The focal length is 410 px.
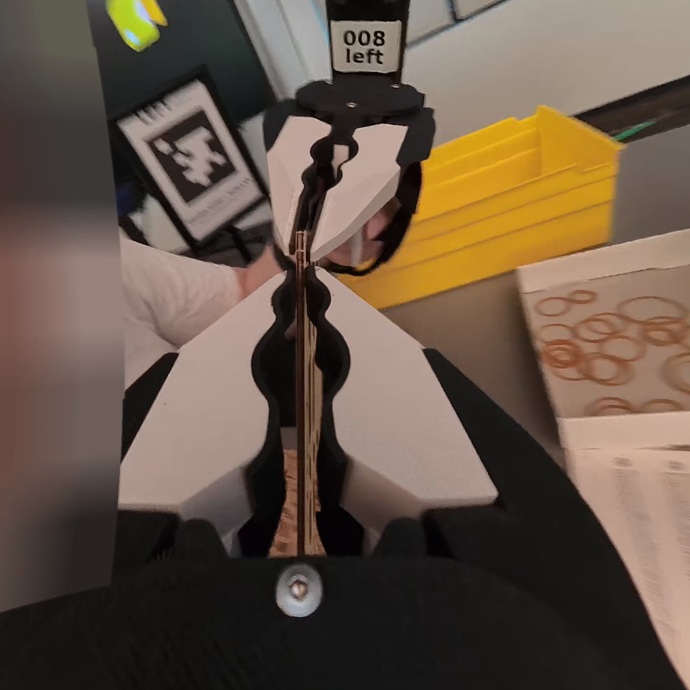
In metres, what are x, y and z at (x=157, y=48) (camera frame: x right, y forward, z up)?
(-0.625, 1.192, 0.985)

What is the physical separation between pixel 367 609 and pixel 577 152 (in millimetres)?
536

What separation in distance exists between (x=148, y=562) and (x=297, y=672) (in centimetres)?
2.5

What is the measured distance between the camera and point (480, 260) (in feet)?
1.492

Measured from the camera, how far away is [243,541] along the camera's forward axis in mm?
328

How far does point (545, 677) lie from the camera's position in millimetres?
49

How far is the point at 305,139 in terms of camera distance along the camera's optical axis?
188 millimetres

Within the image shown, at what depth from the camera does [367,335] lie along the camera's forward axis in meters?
0.102

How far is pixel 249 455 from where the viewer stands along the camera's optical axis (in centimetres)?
7.2

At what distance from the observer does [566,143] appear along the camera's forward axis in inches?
18.68

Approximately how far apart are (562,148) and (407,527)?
0.560m

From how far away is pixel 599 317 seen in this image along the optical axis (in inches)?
14.81

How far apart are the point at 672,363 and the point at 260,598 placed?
1.197ft

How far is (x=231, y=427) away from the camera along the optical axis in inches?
3.02

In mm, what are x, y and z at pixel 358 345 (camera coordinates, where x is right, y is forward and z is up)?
(2, 99, 1)

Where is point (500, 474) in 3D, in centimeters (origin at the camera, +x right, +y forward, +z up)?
(2.5, 7.4, -2.1)

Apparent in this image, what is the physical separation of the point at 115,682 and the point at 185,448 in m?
0.033
